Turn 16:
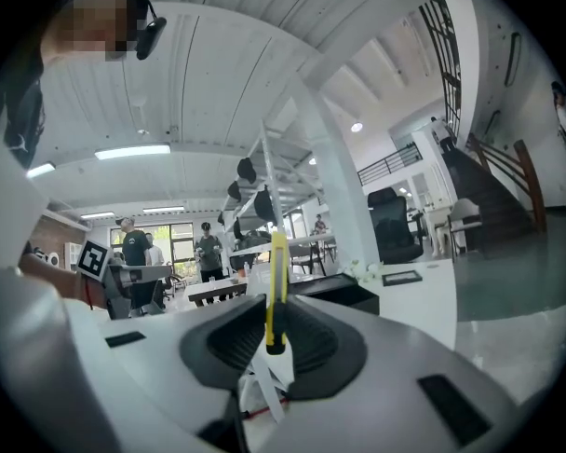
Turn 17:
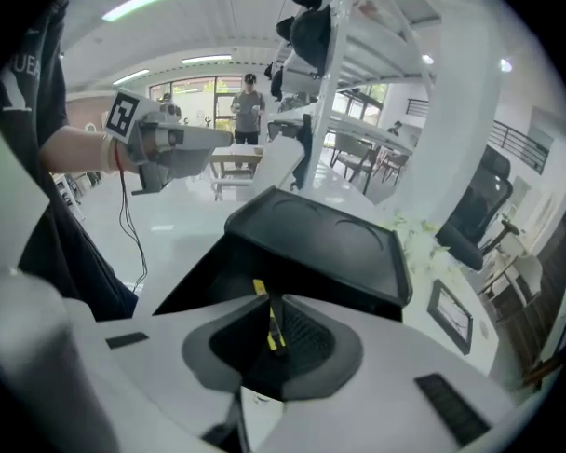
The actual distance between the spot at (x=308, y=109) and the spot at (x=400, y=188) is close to 52.4 centimetres.
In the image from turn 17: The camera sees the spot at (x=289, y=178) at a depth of 49.1 centimetres.
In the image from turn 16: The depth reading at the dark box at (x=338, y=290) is 44.7 centimetres.
